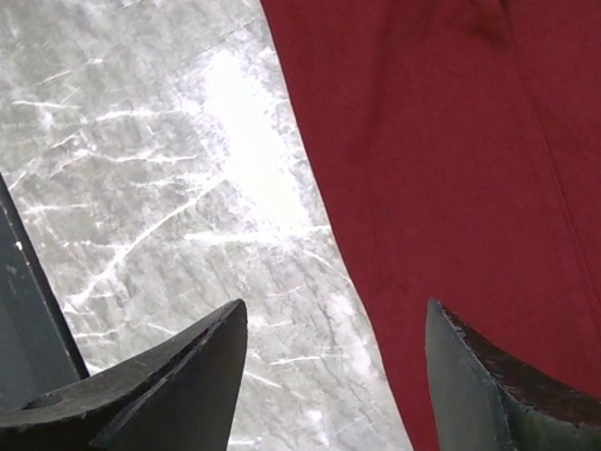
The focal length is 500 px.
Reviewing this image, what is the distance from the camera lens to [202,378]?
0.349 feet

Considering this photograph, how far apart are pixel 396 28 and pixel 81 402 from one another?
0.824ft

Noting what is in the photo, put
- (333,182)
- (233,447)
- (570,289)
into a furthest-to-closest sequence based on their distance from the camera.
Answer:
1. (233,447)
2. (333,182)
3. (570,289)

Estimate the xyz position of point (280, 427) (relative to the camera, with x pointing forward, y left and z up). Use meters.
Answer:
(0.295, 0.012, -0.122)

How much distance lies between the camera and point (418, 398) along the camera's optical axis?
264 mm

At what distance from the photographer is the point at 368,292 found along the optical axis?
0.899ft

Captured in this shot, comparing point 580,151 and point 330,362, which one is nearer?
point 580,151

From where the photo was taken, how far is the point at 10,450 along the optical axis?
0.050m

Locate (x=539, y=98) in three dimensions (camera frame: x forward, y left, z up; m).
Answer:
(0.252, -0.125, 0.067)

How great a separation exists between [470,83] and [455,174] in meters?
0.049

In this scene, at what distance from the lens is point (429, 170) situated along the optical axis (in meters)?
0.267

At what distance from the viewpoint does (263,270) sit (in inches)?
11.80

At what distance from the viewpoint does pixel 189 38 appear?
317mm

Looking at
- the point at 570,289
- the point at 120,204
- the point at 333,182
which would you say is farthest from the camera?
the point at 120,204

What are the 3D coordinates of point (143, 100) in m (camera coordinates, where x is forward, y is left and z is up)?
(0.325, 0.098, 0.078)

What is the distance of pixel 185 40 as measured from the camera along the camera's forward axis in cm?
31.7

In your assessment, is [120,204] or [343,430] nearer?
[343,430]

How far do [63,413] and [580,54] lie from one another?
27.5cm

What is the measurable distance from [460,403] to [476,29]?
22.4 cm

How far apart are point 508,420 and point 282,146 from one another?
0.245 meters

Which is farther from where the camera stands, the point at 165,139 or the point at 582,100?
the point at 165,139

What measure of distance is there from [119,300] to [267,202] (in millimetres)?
119

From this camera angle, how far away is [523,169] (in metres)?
0.252
